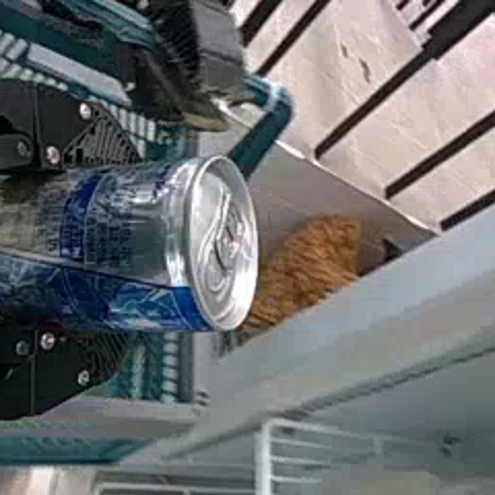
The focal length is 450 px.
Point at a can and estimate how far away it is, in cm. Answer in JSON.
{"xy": [104, 248], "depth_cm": 12.0}
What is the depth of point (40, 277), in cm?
12.7
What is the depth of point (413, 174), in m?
1.288
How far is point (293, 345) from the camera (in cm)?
35.3
